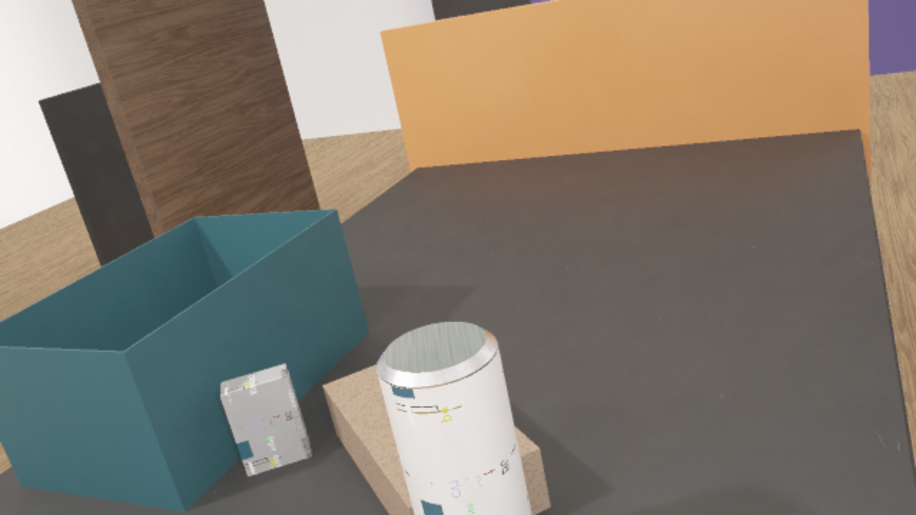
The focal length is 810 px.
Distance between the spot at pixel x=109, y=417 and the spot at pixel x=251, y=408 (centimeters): 8 centimetres
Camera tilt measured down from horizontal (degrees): 20°
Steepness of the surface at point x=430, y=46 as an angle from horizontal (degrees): 90°
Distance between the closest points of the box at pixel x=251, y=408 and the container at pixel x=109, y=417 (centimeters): 1 centimetre
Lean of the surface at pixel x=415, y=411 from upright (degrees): 0°
